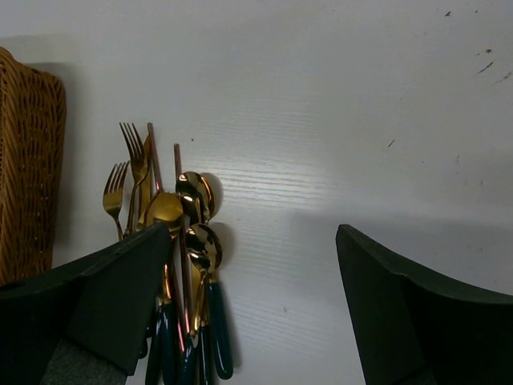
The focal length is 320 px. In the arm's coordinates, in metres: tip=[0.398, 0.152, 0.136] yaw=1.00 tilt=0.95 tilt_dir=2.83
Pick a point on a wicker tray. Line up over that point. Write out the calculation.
Wicker tray: pixel (33, 103)
Going straight down, the gripper lands at: (306, 217)
Error right in the image ≈ -0.268 m
Error up in the image ≈ 0.110 m
Image right, in the arm's axes = (cos(yaw), sin(yaw)) = (cos(1.00), sin(1.00)) = (0.540, 0.841)
Image up, in the arm's axes = (-sin(yaw), cos(yaw)) = (-0.841, 0.540)
Move = error right * image right + error up * image up = -0.268 * (0.540, 0.841) + 0.110 * (-0.841, 0.540) = (-0.237, -0.166) m
Goal = tip + move = (0.398, 0.152) + (-0.237, -0.166) = (0.161, -0.014) m
Length of the move = sqrt((-0.237)^2 + (-0.166)^2) = 0.289 m
Lined up already (within 0.02 m)? 0.289 >= 0.02, so no
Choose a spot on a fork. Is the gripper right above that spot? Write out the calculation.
Fork: pixel (113, 192)
Going straight down, the gripper lands at: (306, 217)
Error right in the image ≈ -0.183 m
Error up in the image ≈ 0.020 m
Image right, in the arm's axes = (cos(yaw), sin(yaw)) = (cos(1.00), sin(1.00)) = (0.540, 0.841)
Image up, in the arm's axes = (-sin(yaw), cos(yaw)) = (-0.841, 0.540)
Move = error right * image right + error up * image up = -0.183 * (0.540, 0.841) + 0.020 * (-0.841, 0.540) = (-0.116, -0.143) m
Goal = tip + move = (0.398, 0.152) + (-0.116, -0.143) = (0.282, 0.009) m
Length of the move = sqrt((-0.116)^2 + (-0.143)^2) = 0.184 m
Lined up (within 0.02 m)? 0.184 >= 0.02, so no
